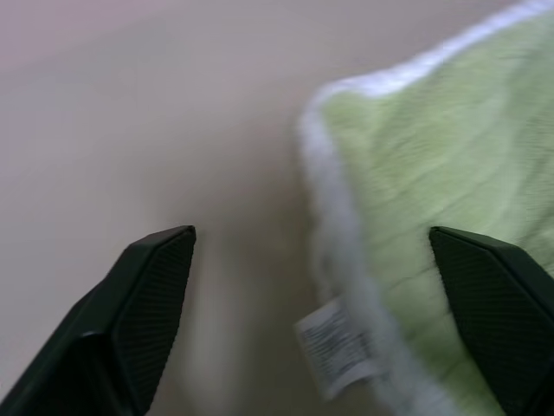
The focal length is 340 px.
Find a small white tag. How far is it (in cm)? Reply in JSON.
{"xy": [335, 351], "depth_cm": 8.9}
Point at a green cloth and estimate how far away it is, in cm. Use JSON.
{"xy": [451, 151], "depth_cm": 10.4}
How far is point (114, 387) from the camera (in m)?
0.060
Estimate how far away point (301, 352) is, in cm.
9.2
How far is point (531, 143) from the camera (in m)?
0.108
